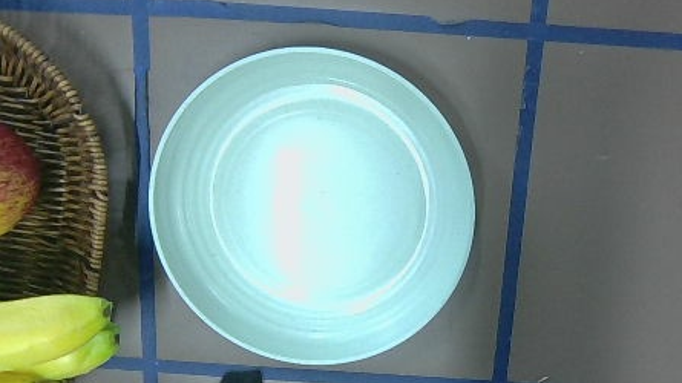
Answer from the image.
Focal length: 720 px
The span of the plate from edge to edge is 7.8 inches.
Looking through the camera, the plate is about 17.6 inches away.
